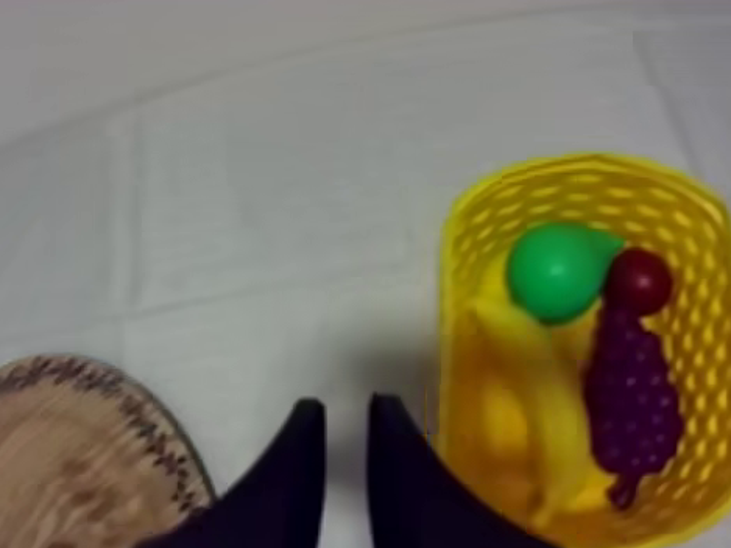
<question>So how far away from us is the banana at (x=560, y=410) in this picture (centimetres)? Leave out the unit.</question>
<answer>37</answer>
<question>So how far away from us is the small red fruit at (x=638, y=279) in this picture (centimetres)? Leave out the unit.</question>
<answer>36</answer>
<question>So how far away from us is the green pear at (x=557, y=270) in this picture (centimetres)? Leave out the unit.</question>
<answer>36</answer>
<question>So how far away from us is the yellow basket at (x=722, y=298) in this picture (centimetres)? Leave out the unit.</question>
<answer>33</answer>
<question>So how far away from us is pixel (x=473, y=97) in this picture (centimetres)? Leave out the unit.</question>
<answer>47</answer>
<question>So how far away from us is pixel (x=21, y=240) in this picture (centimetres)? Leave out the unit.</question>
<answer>49</answer>
